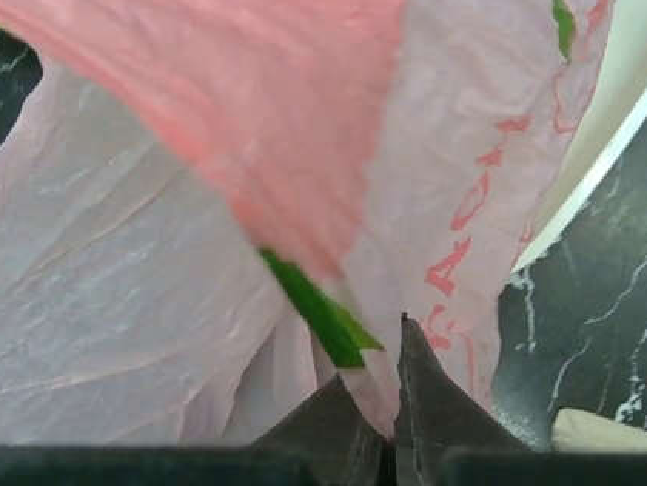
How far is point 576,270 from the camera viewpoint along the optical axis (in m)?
0.405

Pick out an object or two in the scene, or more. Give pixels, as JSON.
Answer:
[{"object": "film", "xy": [131, 272]}]

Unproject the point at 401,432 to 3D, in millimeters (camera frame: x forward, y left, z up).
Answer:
(86, -10, -24)

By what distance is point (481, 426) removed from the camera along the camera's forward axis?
0.284 feet

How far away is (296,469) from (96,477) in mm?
10

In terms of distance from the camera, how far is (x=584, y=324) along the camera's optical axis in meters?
0.403

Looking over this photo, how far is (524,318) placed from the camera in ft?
1.359

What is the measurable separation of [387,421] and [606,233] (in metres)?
0.354

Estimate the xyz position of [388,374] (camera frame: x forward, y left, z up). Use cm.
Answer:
(10.9, -1.1, -2.2)

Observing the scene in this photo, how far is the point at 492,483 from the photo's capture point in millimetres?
33

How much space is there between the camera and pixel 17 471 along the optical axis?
3.6 cm

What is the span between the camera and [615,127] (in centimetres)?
38.0

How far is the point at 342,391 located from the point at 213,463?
6.8 centimetres

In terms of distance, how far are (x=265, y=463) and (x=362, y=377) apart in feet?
0.242

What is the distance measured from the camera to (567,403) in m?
0.404
